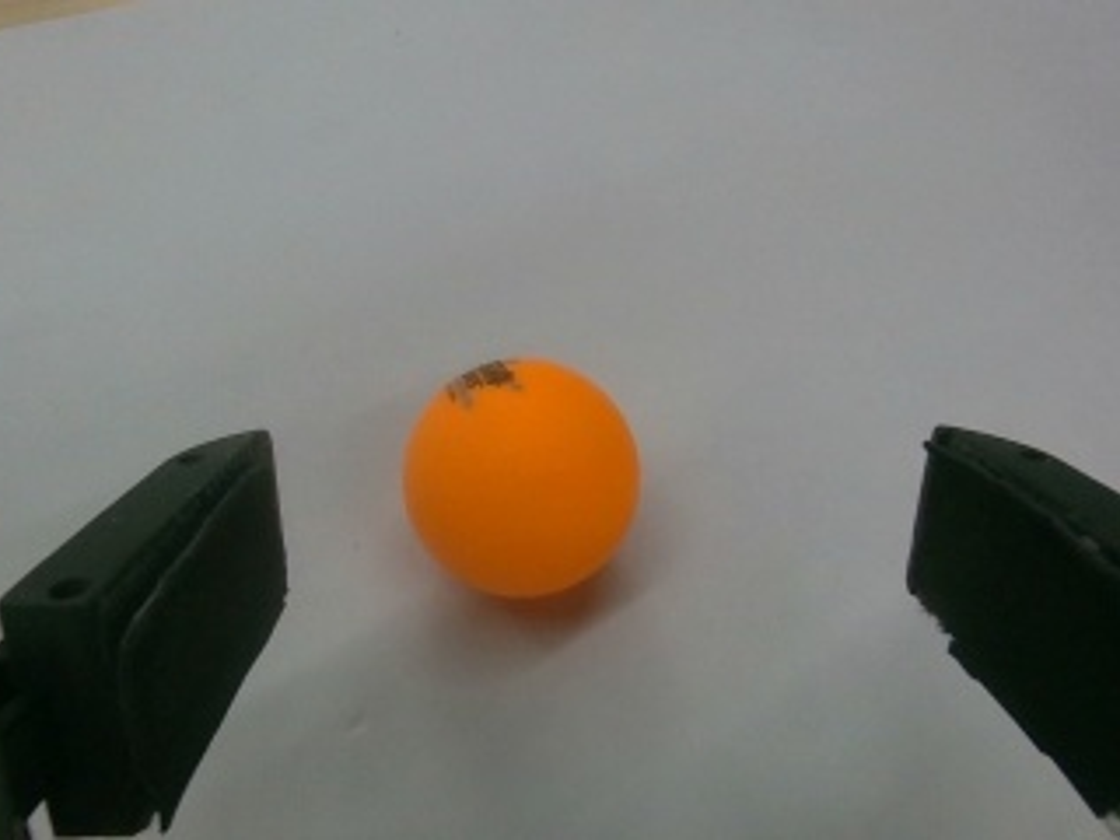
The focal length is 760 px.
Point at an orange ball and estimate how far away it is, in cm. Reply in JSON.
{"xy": [523, 477], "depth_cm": 11.4}
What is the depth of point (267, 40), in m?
0.228
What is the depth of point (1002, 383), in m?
0.176
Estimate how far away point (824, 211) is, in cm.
20.4
